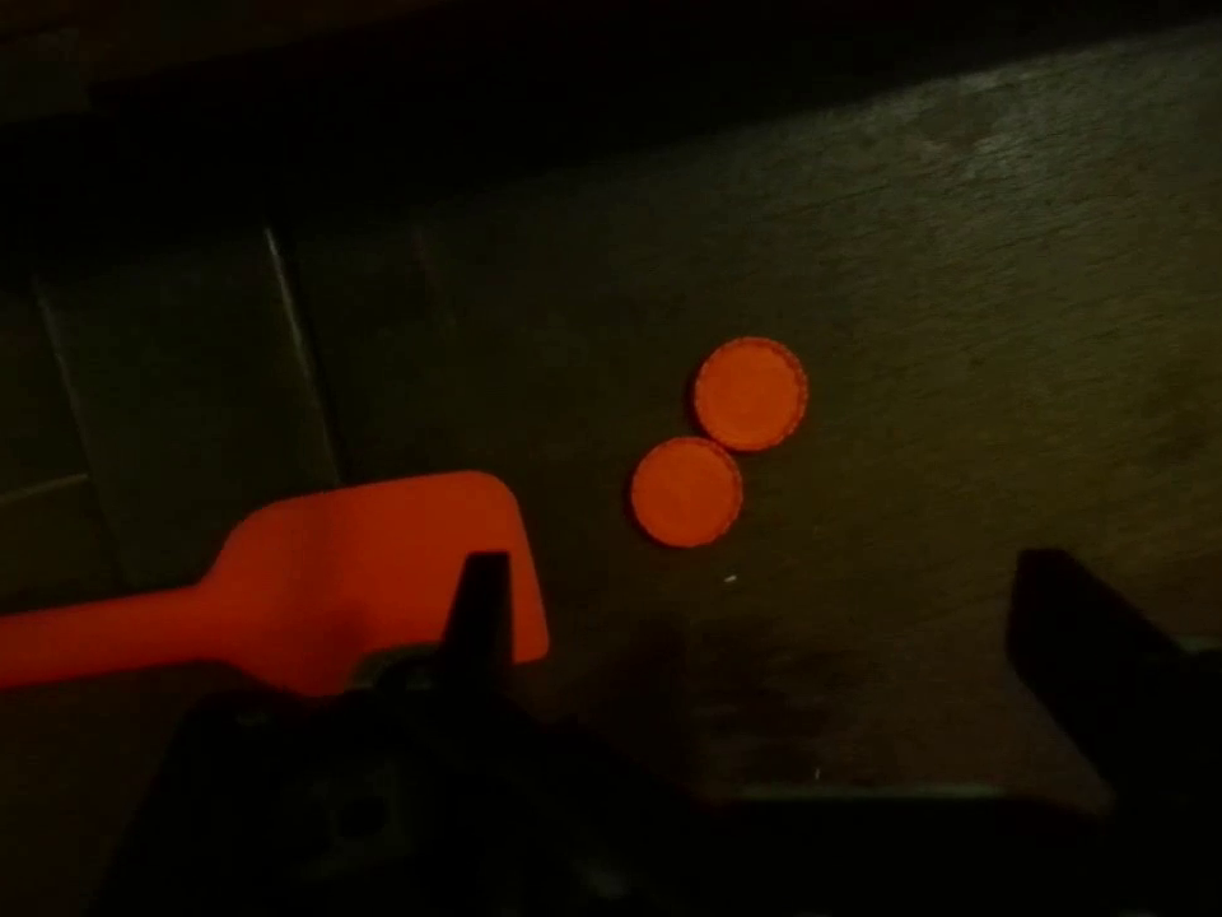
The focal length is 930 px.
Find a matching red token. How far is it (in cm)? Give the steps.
Location: (751, 392)
Edge pixels: (714, 440), (787, 349)
Size in the image = sqrt((787 - 714)^2 + (440 - 349)^2) = 117 px
Real size: about 3.3 cm
Depth = focal length * real size / size in the image = 930 * 3.3 / 117 = 26.2 cm
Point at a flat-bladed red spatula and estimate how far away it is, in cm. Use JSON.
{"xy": [371, 572], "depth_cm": 26.5}
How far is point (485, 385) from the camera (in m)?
0.262
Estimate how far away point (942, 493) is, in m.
0.272
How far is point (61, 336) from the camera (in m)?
0.257
